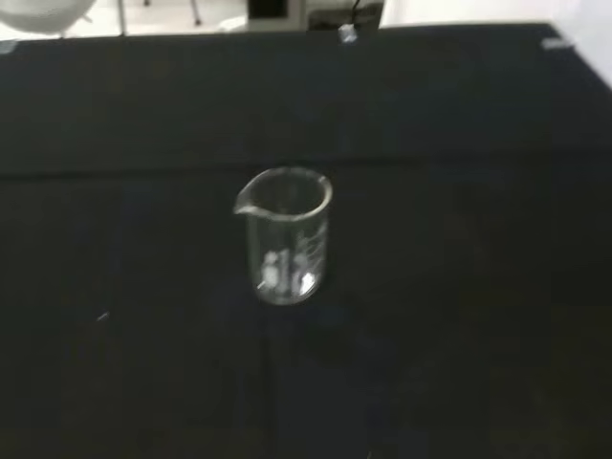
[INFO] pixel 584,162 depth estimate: 68 cm
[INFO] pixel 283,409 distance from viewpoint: 44 cm
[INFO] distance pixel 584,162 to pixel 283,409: 47 cm
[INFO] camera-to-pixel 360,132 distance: 71 cm
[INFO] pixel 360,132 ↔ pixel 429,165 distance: 10 cm
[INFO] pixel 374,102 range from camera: 76 cm
